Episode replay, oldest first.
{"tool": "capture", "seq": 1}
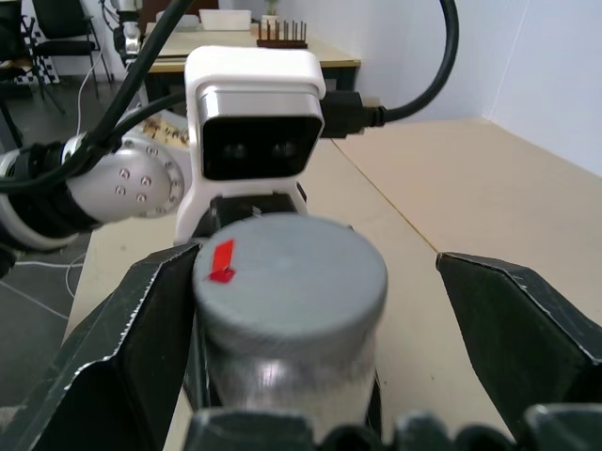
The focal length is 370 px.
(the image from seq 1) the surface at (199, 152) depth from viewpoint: 5.3 inches.
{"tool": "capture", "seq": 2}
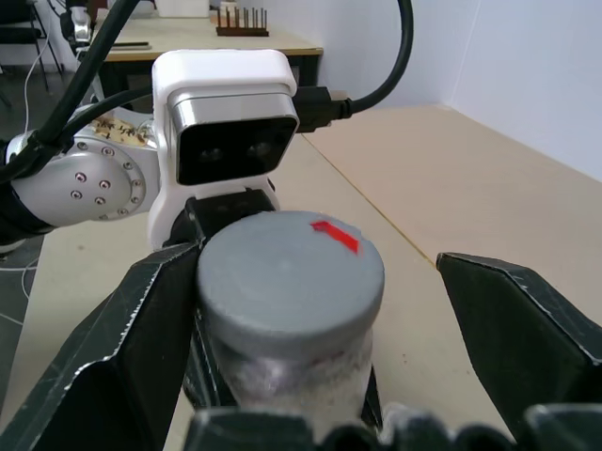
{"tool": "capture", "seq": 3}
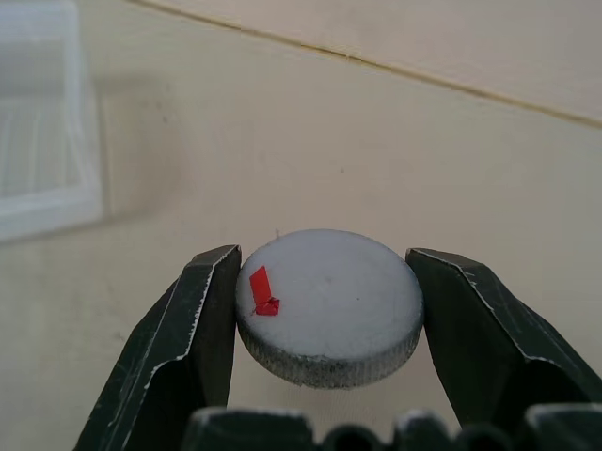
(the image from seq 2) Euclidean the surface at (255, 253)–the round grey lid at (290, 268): 0.4 inches.
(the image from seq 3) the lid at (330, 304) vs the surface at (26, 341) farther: The surface at (26, 341).
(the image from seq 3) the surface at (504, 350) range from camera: 2.4 inches.
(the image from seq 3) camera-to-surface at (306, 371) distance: 2.9 inches.
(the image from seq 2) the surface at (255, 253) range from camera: 3.7 inches.
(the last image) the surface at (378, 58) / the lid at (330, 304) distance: 8.0 inches.
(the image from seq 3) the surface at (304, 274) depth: 3.5 inches.
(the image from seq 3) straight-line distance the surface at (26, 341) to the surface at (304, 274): 4.0 inches.
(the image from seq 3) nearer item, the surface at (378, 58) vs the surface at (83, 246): The surface at (83, 246).
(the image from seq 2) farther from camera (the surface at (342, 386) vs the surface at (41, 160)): The surface at (41, 160).
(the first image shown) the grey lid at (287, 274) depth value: 3.3 inches.
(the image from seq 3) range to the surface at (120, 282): 5.4 inches.
